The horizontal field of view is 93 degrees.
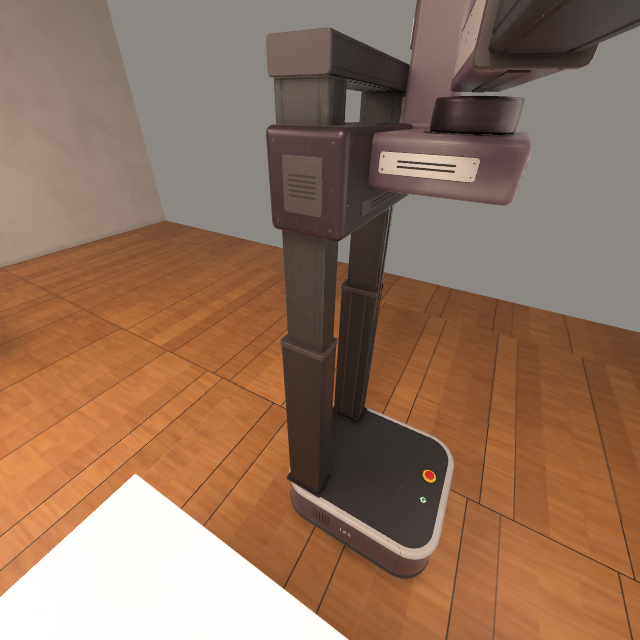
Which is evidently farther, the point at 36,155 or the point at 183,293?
the point at 36,155

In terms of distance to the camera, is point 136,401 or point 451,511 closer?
point 451,511

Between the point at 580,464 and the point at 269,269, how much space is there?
2.784 m

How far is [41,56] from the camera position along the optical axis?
9.651 feet

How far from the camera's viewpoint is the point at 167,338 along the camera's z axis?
2.197 metres

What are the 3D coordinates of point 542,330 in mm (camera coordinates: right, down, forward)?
(1742, 82, 2360)

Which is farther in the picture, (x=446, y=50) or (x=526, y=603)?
(x=526, y=603)

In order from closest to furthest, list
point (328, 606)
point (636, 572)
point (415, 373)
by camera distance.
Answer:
point (328, 606) → point (636, 572) → point (415, 373)

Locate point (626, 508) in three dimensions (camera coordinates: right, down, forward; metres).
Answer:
(1.310, 0.806, 1.289)

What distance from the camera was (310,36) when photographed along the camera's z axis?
408 mm

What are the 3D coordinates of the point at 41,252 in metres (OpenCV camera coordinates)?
(-3.121, -0.756, 3.378)

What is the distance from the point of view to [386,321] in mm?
2426

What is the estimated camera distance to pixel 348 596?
1.038 metres

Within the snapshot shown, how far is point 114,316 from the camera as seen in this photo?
2419 millimetres

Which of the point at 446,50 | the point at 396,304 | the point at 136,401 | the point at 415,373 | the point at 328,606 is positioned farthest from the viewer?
the point at 396,304

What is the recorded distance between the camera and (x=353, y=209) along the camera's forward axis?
20.58 inches

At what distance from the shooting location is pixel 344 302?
3.413 ft

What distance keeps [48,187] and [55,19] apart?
157.9cm

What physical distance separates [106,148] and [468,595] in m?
5.034

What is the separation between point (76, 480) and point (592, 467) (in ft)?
7.838

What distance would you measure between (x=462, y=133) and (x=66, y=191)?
14.478 feet

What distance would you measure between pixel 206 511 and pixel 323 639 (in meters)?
0.995

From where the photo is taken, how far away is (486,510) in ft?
4.176
